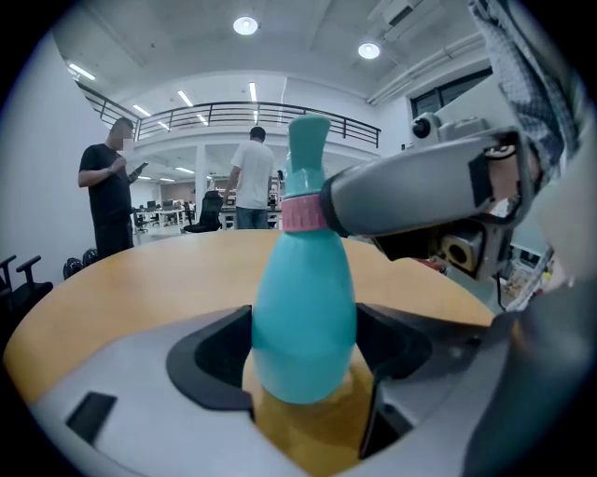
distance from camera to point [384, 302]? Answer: approximately 18.7 centimetres
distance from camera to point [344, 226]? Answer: approximately 5.3 centimetres
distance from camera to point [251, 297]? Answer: approximately 19.1 centimetres
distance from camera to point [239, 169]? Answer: approximately 115.1 centimetres
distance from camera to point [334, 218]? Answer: approximately 5.5 centimetres
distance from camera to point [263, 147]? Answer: approximately 119.6 centimetres
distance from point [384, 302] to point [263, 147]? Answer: approximately 148.3 centimetres
